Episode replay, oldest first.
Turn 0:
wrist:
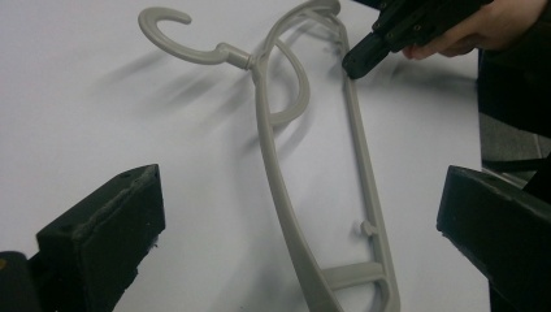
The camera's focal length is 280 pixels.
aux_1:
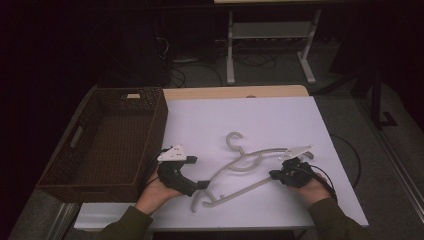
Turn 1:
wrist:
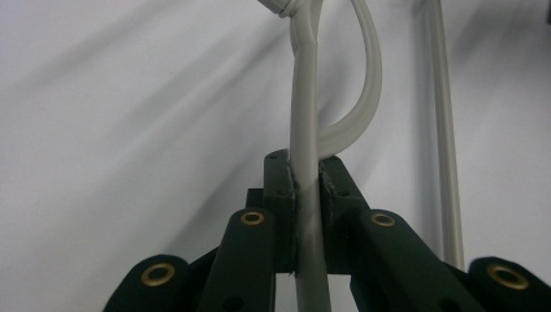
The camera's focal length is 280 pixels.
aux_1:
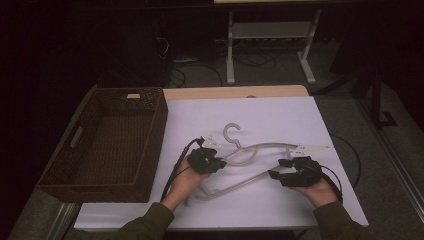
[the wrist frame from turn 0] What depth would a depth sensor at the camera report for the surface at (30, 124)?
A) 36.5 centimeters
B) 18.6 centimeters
B) 18.6 centimeters

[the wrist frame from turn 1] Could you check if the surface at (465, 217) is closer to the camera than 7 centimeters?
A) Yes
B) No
B) No

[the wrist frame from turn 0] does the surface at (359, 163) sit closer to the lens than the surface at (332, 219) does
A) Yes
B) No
B) No

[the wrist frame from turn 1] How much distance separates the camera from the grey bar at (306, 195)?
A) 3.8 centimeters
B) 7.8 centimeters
B) 7.8 centimeters

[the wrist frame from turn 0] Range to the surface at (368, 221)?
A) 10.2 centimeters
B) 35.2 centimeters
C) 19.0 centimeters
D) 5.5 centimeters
C) 19.0 centimeters

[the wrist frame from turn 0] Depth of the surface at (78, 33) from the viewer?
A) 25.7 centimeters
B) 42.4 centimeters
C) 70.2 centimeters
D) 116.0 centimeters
A) 25.7 centimeters

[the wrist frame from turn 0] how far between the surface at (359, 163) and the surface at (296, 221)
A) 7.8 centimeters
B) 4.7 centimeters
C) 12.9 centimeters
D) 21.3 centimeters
A) 7.8 centimeters

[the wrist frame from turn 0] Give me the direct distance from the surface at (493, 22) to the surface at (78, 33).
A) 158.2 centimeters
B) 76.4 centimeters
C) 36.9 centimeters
C) 36.9 centimeters

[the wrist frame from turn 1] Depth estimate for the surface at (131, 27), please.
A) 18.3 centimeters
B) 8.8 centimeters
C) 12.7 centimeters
A) 18.3 centimeters

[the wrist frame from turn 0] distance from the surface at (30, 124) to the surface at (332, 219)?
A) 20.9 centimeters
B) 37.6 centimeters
A) 20.9 centimeters

